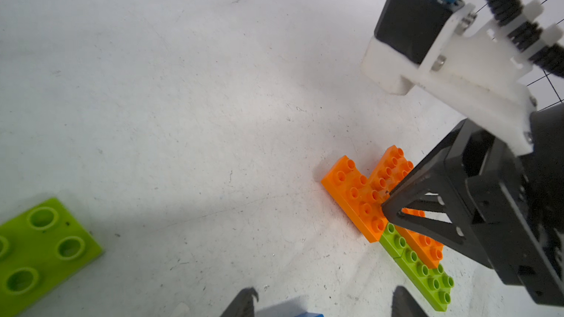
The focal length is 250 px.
Prompt: Depth estimate for the lime-green brick at x=433, y=282, please. Use a full sentence.
Response: The estimated depth of the lime-green brick at x=433, y=282 from the camera is 0.210m.

Prompt: Determine the left-right offset of the lime-green brick at x=433, y=282 from the fingertips. Use a full sentence.
Response: The lateral move that lines the hand up with the lime-green brick at x=433, y=282 is 0.104m to the right.

